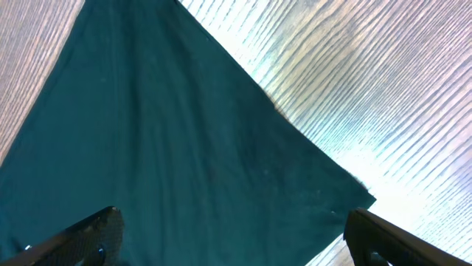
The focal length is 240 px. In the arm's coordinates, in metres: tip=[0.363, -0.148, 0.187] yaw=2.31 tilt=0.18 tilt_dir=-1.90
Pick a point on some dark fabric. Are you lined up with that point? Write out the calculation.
Dark fabric: at (156, 137)
Where the gripper would land: (249, 118)
Error right in the picture ≈ -0.115 m
Error up in the picture ≈ -0.028 m
Picture right, in the arm's axes = (cos(yaw), sin(yaw)) = (cos(2.31), sin(2.31)) = (-0.674, 0.739)
Picture up, in the arm's axes = (-sin(yaw), cos(yaw)) = (-0.739, -0.674)
Move = error right × picture right + error up × picture up = -0.115 × (-0.674, 0.739) + (-0.028) × (-0.739, -0.674) = (0.098, -0.066) m
Target = tip + move = (0.363, -0.148) + (0.098, -0.066) = (0.461, -0.214) m
Distance to move = √(0.098² + (-0.066)²) = 0.118 m
Lined up (within 0.02 m)? 0.118 ≥ 0.02, so no
